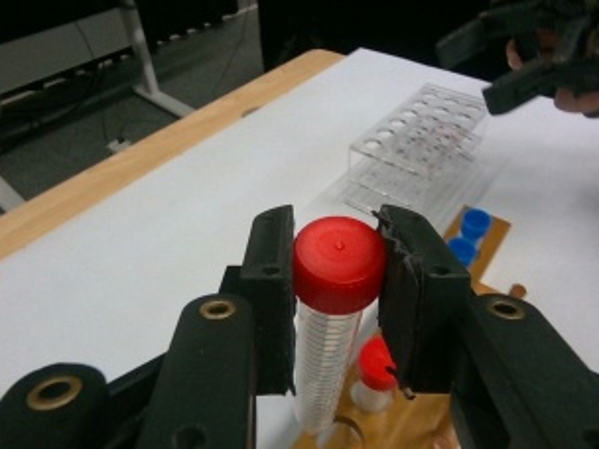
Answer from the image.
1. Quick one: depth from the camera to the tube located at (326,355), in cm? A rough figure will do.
approximately 11 cm
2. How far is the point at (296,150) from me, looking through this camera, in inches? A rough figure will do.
approximately 21 in
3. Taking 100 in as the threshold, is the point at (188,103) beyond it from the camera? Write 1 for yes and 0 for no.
0
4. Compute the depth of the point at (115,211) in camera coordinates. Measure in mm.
approximately 454 mm
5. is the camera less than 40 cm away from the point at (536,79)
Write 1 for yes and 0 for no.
1
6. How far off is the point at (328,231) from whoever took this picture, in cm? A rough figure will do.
approximately 9 cm
